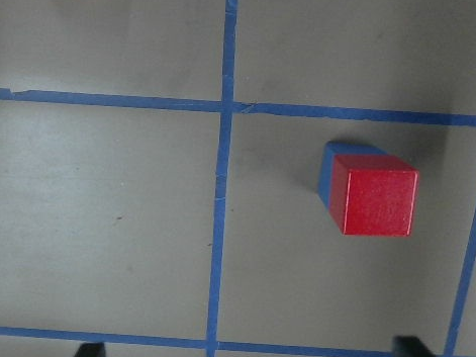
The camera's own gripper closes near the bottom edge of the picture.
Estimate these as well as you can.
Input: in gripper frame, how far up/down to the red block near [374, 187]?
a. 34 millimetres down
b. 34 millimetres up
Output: b
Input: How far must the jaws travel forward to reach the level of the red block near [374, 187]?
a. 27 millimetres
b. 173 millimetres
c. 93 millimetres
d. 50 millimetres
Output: b
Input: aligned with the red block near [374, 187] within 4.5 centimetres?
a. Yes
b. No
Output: b
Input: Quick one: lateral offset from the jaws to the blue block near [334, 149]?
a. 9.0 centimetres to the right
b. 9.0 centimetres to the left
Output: a
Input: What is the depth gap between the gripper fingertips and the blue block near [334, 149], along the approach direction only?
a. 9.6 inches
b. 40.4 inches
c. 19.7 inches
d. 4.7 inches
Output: a
